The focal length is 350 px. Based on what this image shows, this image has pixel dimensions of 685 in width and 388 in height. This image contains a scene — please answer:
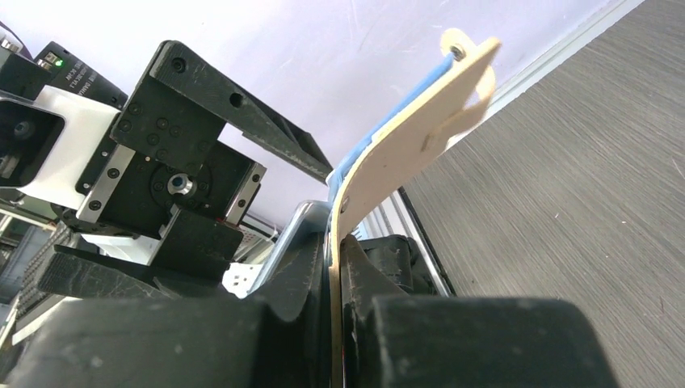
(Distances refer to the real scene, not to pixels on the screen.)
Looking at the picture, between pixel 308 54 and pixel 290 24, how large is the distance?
5.4cm

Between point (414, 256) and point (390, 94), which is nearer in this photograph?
point (414, 256)

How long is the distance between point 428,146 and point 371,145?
3.8cm

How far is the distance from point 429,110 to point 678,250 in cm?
40.6

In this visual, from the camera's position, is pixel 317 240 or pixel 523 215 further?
pixel 523 215

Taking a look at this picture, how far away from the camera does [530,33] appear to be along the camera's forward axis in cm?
60.9

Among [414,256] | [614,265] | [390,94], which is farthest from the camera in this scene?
[390,94]

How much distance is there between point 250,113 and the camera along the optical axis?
185 millimetres

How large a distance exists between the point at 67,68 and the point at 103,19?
33.9 centimetres

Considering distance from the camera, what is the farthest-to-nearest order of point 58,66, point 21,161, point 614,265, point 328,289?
point 614,265 > point 58,66 > point 21,161 > point 328,289

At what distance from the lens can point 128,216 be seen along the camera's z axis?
202 millimetres

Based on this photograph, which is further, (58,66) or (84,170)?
(58,66)

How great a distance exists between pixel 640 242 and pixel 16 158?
0.536m

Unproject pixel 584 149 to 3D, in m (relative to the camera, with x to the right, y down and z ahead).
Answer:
(0.332, -0.066, 0.467)

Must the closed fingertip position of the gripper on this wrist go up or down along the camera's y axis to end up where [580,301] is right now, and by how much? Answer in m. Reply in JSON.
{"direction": "down", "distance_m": 0.099}

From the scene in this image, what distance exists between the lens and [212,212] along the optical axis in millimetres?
229

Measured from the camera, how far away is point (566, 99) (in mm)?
519

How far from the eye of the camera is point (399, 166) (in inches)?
5.27

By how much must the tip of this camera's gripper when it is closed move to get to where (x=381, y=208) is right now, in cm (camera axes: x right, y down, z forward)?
(8.7, 0.1, 52.4)

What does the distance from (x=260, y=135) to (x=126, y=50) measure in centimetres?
45.3

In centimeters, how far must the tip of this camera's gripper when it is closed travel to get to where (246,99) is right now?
9.1

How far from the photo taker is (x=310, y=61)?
569mm

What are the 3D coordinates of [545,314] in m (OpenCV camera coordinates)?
(0.020, 0.011, 0.033)

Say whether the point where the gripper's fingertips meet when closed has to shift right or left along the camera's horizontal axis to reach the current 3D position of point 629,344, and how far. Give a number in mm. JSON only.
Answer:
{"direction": "right", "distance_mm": 297}

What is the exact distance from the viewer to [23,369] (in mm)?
30

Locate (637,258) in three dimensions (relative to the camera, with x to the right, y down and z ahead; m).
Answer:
(0.326, 0.065, 0.376)

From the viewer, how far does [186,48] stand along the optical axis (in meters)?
0.174
